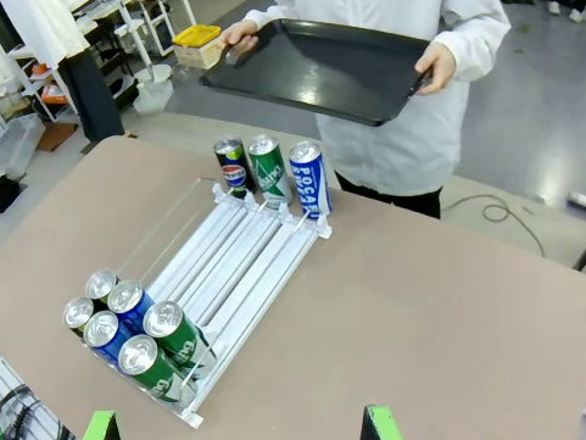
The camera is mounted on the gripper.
Determine whether the green can @ column 166, row 322 is wider than 0.02m. Answer yes or no.
=> Yes.
Estimate the camera's range to the green can @ column 166, row 322. Tell me briefly.
=> From where the picture was taken, the green can @ column 166, row 322 is about 0.522m away.
From the camera, how far is the tray @ column 355, row 74? Tell me briefly.
=> The distance between the lens and the tray @ column 355, row 74 is 0.615m.
